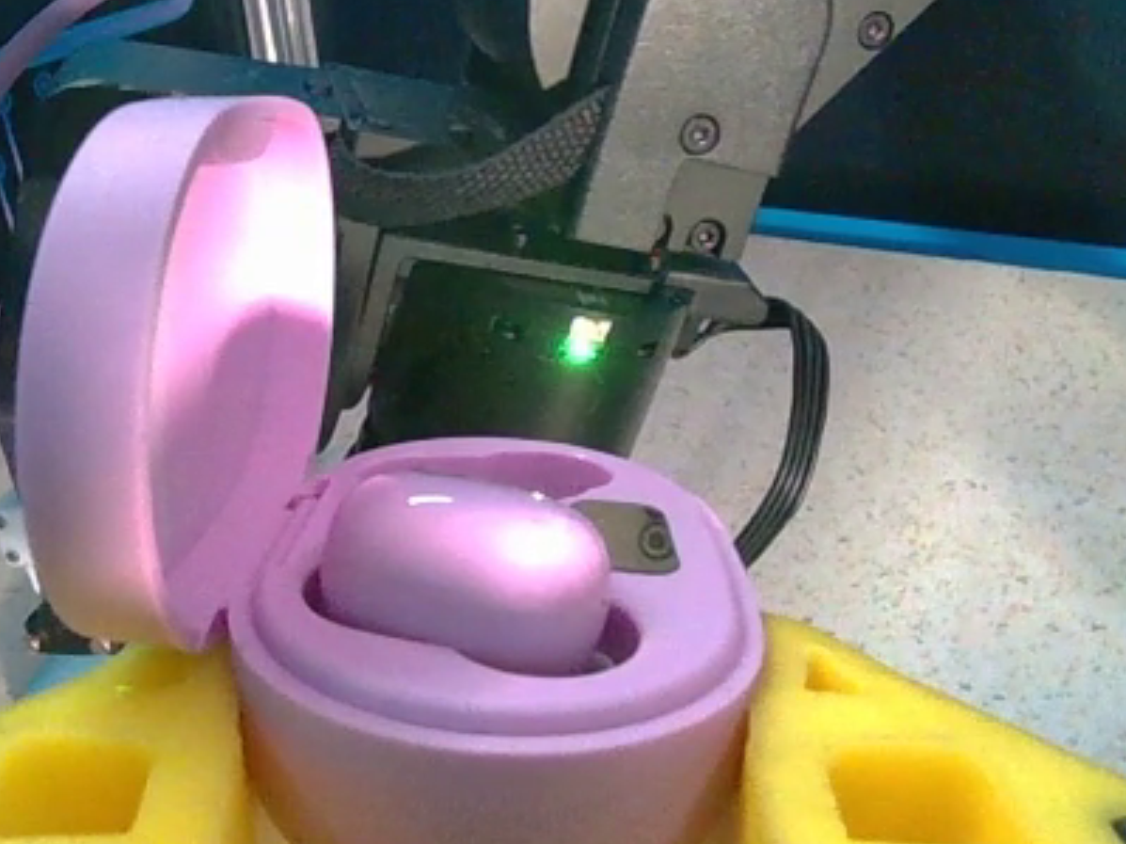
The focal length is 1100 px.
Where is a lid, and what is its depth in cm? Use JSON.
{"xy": [136, 362], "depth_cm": 6.2}
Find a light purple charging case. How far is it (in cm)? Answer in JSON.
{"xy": [458, 788], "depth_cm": 6.4}
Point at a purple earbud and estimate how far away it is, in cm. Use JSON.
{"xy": [483, 568], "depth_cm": 7.0}
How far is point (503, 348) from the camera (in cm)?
20.0
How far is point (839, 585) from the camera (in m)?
0.419
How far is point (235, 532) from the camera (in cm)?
8.8
